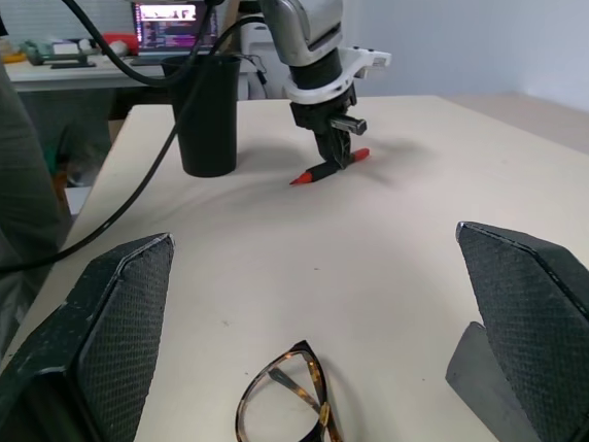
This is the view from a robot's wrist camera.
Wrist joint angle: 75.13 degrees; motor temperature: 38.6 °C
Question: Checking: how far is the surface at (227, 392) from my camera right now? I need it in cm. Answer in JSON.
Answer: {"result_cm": 19.3}

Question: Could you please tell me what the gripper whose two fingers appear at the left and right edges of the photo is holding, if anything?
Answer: The gripper is not holding anything.

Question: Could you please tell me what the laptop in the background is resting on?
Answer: The laptop is on a desk in the background.

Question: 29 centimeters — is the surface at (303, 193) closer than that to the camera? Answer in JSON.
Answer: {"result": false}

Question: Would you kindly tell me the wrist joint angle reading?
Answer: 75.13 degrees

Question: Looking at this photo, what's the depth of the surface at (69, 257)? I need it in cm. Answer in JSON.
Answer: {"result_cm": 28.7}

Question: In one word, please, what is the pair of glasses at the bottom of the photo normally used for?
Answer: Seeing

